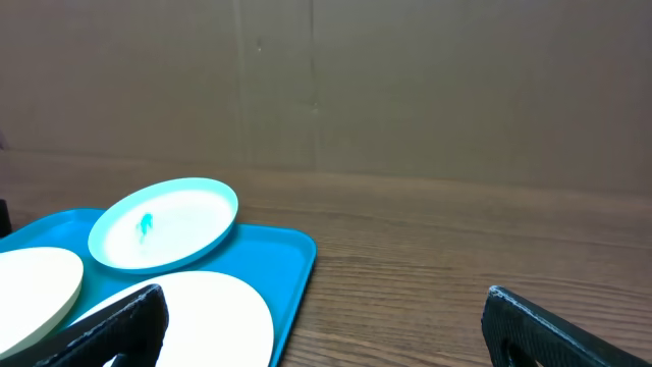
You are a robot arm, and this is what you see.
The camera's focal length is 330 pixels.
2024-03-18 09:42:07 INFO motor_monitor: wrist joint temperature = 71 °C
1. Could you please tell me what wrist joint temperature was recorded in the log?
71 °C
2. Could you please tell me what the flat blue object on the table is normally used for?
It looks like a tray, which is normally used for holding or carrying items such as dishes.
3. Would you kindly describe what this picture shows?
A blue tray holding pale, round dishes sits on the left of a brown wood-grain table in front of a plain brown wall, with two dark gripper fingers at the bottom of the view.
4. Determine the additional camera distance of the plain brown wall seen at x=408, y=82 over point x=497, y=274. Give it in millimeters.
Roughly 180 millimeters farther from the camera.
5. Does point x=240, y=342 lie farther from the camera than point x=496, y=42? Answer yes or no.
No
